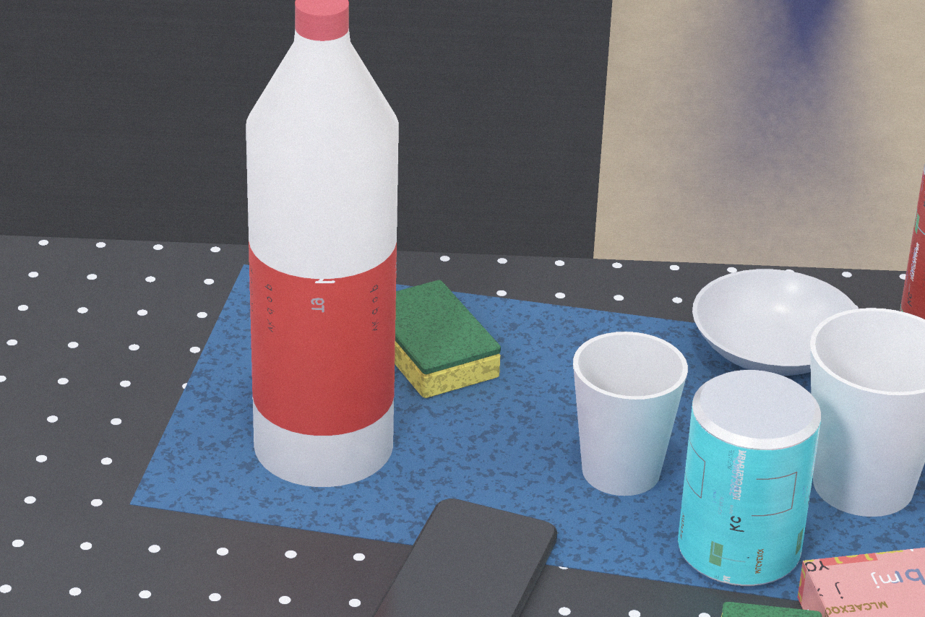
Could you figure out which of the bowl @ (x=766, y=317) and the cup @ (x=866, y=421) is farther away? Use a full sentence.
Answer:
For the bowl @ (x=766, y=317) versus the cup @ (x=866, y=421), the deeper object is the bowl.
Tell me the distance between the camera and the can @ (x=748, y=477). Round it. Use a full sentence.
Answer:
Relative to the camera, the can @ (x=748, y=477) sits at a depth of 1.3 m.
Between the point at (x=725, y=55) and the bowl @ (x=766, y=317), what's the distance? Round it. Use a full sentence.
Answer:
The 3D distance between the point at (x=725, y=55) and the bowl @ (x=766, y=317) comes to 2.0 m.
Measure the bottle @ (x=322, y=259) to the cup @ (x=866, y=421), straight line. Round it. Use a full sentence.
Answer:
The distance separating the bottle @ (x=322, y=259) and the cup @ (x=866, y=421) is roughly 0.3 m.
